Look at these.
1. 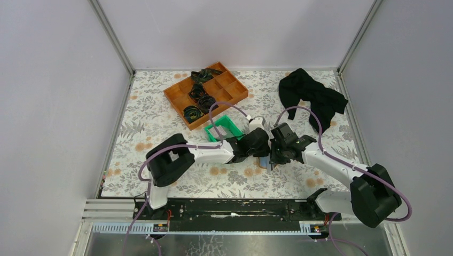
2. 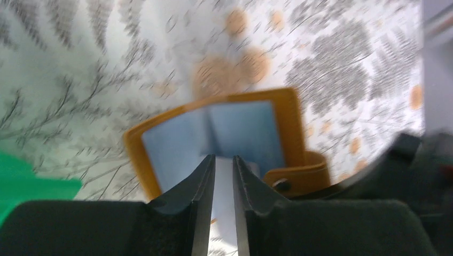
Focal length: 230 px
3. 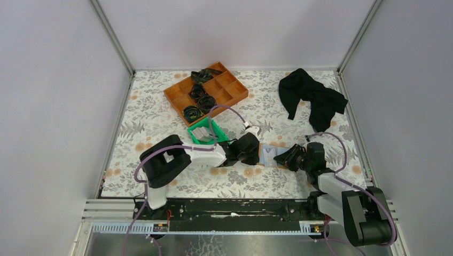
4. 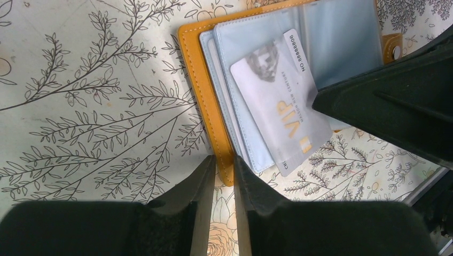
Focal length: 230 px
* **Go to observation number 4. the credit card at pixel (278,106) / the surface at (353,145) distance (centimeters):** 9.9
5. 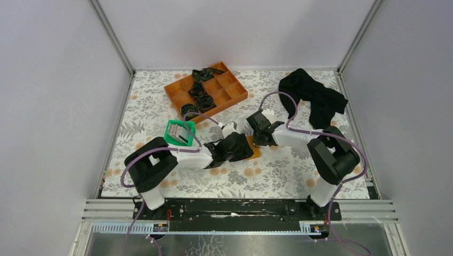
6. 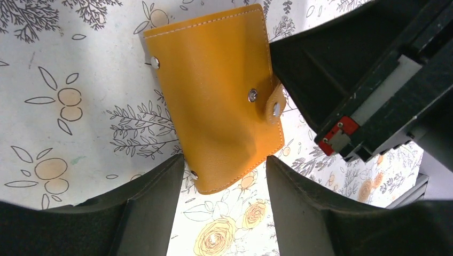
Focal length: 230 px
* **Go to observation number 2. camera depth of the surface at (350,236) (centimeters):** 3.0
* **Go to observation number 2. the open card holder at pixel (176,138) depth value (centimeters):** 16.0
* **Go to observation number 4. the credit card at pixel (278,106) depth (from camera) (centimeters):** 15.0
